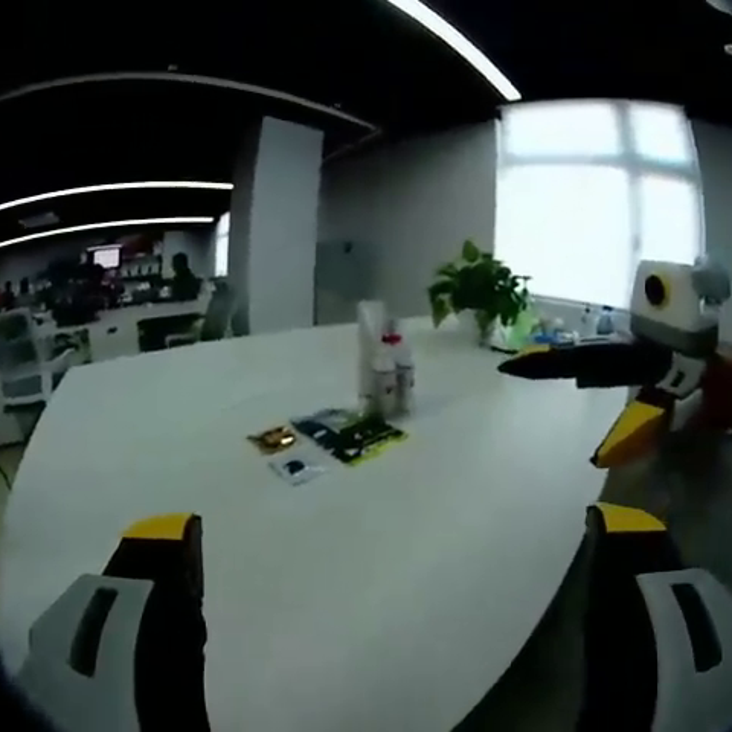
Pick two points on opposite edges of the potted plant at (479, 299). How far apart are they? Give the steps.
Physical span ≈ 39.5 cm
Edge pixels: (436, 271), (517, 324)
Span in the image = √((517 − 436)² + (324 − 271)²) = 97 px
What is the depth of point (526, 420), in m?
0.532
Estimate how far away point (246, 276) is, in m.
2.632
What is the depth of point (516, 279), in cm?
112.1
